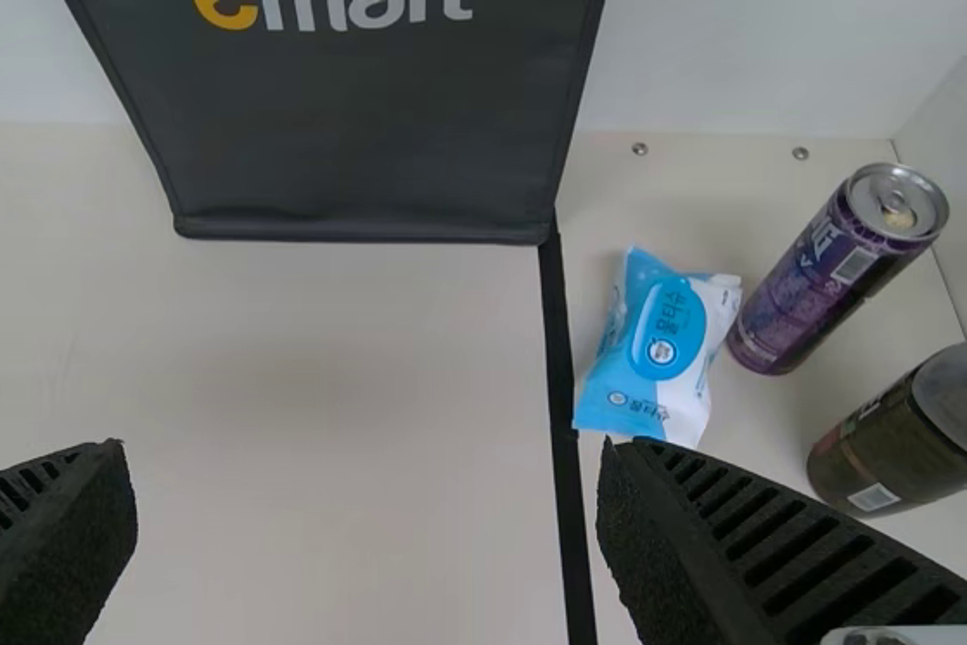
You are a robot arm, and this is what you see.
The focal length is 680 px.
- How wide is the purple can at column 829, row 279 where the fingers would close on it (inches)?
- The purple can at column 829, row 279: about 2.2 inches.
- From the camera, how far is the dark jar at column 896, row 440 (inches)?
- 14.9 inches or so.
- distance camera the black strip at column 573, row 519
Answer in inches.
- That's 17.8 inches.
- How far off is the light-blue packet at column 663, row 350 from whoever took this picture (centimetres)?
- 44.4 centimetres, roughly.
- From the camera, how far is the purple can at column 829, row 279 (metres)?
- The depth is 0.408 metres.
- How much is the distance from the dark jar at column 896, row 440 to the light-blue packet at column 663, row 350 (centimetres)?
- Looks like 13.9 centimetres.
